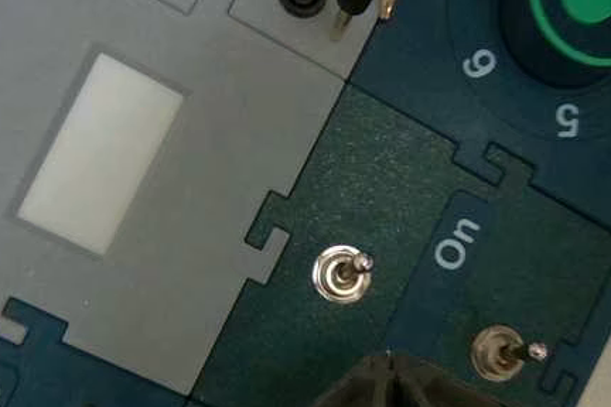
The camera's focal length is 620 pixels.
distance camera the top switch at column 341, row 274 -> approximately 17.6 centimeters
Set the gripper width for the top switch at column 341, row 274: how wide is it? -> approximately 1.7 centimeters
